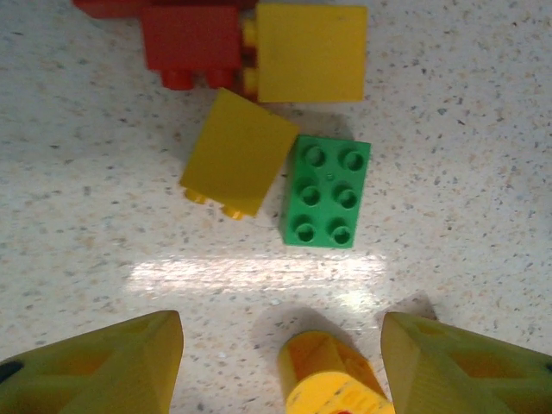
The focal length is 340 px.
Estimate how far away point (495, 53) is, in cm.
15.6
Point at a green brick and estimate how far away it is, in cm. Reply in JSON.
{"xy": [328, 191], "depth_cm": 14.2}
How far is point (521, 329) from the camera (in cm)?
20.2
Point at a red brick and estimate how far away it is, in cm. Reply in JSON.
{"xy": [191, 39], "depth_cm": 11.1}
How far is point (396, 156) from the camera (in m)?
0.16
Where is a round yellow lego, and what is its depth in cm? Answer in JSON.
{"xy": [332, 383], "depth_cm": 15.5}
